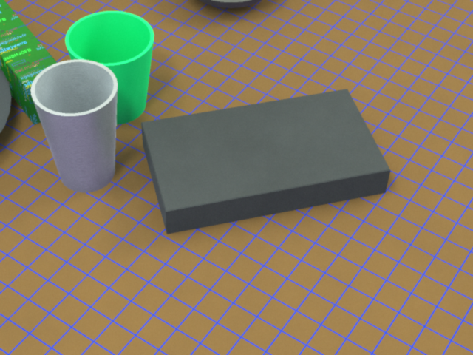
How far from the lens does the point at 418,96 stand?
0.831 meters

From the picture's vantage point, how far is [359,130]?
75.2 cm

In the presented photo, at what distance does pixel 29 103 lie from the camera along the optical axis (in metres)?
0.772

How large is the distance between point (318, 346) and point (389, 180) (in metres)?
0.186

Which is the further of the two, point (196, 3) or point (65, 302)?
point (196, 3)

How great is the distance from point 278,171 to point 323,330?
5.69 inches

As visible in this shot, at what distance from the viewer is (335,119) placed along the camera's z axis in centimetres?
76.1

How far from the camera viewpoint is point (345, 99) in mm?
779

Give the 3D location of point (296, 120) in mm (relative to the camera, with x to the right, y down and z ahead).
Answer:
(54, -51, 759)

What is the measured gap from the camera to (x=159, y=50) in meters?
0.869

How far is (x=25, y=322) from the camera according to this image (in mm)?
644

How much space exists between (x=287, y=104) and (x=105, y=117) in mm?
181

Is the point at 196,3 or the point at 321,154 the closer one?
the point at 321,154

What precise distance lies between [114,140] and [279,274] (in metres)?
0.179

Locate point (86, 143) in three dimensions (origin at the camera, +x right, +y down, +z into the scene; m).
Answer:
(-0.121, -0.027, 0.683)

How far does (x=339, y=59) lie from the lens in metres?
0.866
